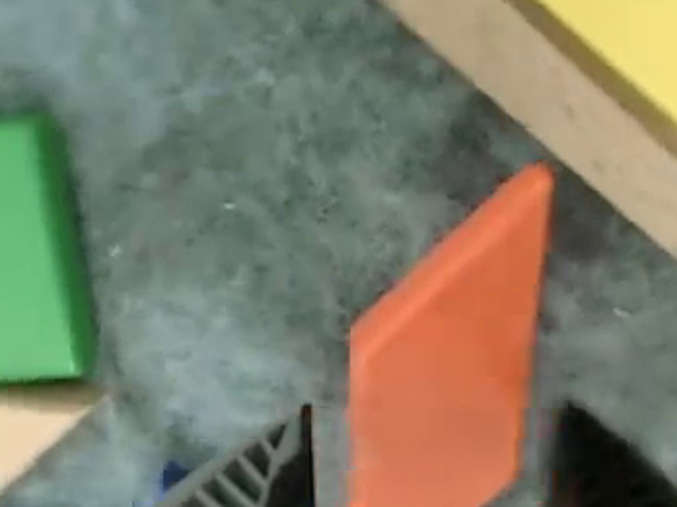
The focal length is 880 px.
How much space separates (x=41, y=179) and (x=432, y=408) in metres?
0.060

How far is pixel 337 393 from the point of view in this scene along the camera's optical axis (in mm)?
137

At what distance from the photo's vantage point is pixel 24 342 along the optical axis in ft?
0.417

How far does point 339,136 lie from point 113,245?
36 millimetres

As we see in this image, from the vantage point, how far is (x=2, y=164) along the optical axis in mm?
118

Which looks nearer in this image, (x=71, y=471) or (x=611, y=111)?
(x=611, y=111)

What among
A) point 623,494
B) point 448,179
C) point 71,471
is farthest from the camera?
point 71,471

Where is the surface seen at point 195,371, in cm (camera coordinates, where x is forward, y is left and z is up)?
(13.6, 2.2, -1.8)

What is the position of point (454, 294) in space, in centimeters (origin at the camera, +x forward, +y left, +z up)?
(11.4, -1.5, -0.5)

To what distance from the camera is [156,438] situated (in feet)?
0.457

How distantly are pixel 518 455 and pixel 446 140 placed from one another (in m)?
0.048

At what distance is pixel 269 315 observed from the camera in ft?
0.432

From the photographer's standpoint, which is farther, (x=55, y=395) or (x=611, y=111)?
(x=55, y=395)

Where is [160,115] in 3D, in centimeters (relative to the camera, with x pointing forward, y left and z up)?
(12.5, 2.4, 1.9)

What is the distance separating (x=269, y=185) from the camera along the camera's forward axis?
125mm

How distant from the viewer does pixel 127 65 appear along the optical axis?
0.405 feet

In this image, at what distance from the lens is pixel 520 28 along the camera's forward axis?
0.106m

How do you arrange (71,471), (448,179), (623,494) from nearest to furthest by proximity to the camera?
(623,494), (448,179), (71,471)

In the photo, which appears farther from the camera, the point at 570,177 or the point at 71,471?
the point at 71,471

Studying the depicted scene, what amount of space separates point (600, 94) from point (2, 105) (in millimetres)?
80

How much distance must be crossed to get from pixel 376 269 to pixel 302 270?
1.1cm

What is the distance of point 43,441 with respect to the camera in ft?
0.426

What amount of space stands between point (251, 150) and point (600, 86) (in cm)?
4.7
